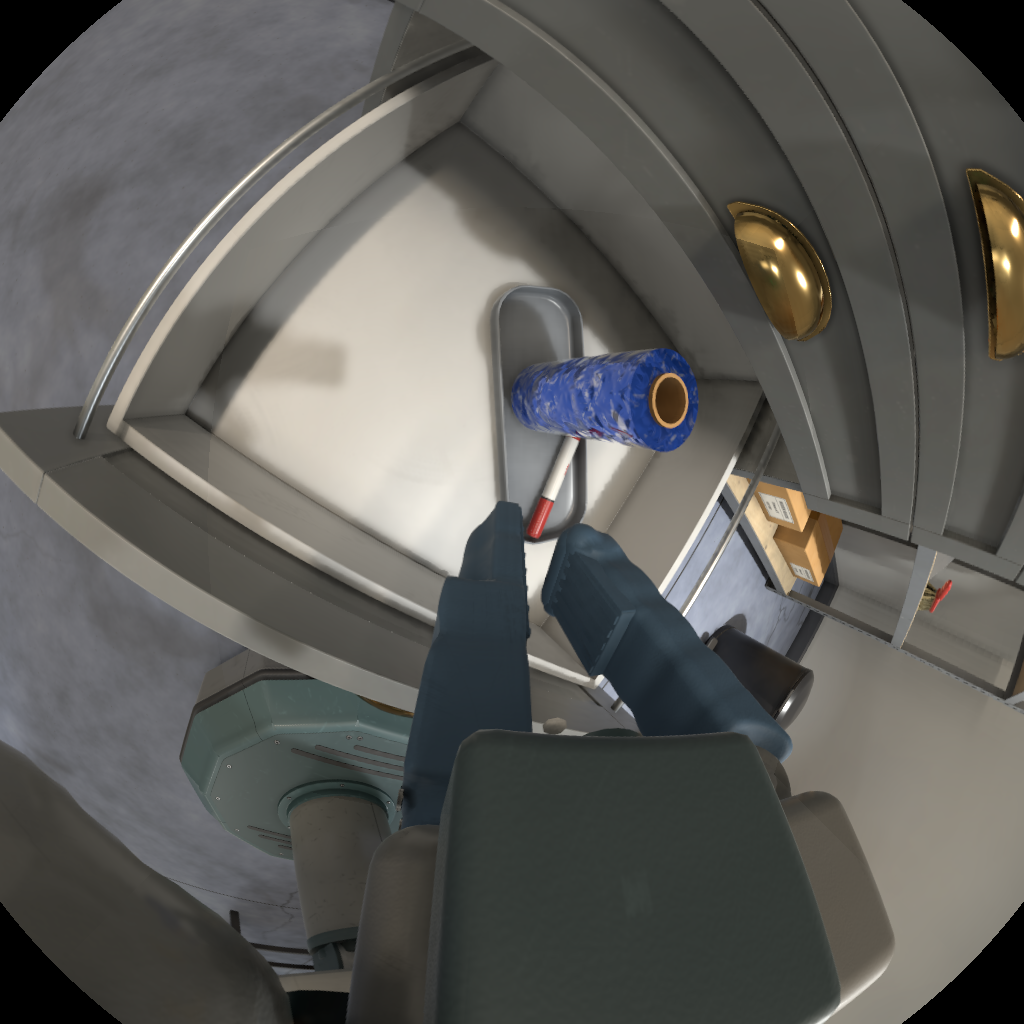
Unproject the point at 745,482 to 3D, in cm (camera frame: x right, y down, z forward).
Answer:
(56.9, -7.2, 82.7)

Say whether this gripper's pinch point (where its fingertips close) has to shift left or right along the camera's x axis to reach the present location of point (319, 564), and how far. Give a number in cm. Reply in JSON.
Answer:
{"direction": "left", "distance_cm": 13.9}

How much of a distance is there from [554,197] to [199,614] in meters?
0.533

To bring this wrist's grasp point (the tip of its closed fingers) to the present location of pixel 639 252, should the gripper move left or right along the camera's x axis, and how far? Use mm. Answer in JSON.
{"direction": "right", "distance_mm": 155}

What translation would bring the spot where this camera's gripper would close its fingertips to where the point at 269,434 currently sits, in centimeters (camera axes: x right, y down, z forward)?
(-23.8, -8.7, 17.2)

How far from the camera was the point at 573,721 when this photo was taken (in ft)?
0.931

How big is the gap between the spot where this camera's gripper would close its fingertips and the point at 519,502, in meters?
0.312

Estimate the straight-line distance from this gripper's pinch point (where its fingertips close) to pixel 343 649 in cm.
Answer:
11.2

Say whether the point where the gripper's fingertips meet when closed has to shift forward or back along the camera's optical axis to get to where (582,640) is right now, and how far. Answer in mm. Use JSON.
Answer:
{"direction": "back", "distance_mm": 35}

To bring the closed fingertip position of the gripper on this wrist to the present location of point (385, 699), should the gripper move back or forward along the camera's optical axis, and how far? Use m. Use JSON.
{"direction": "forward", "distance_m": 0.037}

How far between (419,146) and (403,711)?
538 millimetres

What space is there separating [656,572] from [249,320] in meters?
0.520

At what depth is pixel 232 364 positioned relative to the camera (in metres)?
0.287

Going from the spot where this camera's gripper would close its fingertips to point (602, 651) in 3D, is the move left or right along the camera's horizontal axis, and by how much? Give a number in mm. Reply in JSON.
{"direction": "right", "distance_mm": 25}

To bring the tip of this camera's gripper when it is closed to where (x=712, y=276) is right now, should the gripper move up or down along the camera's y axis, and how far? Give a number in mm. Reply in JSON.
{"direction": "up", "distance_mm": 166}

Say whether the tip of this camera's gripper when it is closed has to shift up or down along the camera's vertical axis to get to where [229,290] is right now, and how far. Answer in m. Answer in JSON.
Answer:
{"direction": "up", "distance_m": 0.182}

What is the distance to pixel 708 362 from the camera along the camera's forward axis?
493 millimetres

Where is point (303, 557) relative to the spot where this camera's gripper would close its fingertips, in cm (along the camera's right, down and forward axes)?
(-14.8, 2.1, 9.5)

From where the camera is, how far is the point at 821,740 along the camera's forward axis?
125.5 centimetres

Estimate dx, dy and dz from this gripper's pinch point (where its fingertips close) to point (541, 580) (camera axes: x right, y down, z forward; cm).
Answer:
(3.8, 8.0, 35.9)
